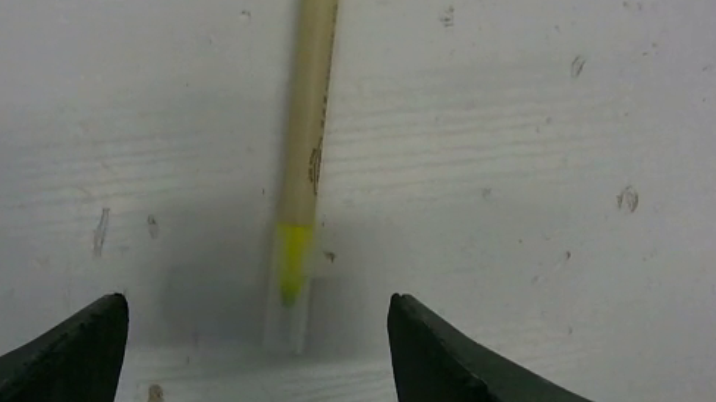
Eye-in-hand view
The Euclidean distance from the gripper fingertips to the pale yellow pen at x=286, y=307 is 3.0 centimeters.
